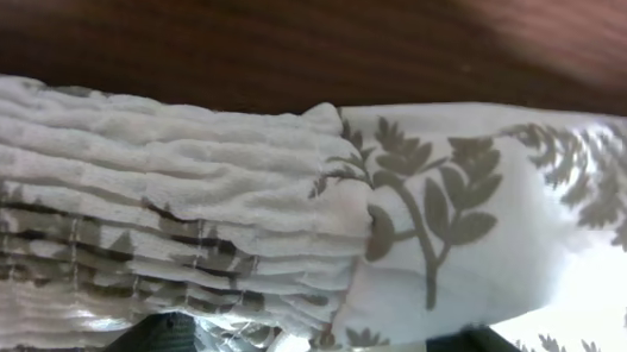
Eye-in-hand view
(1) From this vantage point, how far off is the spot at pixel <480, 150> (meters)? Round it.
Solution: The camera is 0.08 m from the spot at pixel <480, 150>.
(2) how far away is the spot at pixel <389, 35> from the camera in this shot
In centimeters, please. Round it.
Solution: Its depth is about 8 cm.
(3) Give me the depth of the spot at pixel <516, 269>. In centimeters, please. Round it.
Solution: About 8 cm from the camera.
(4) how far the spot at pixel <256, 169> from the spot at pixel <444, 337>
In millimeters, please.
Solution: Estimated: 52 mm.
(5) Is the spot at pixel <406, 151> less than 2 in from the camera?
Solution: No
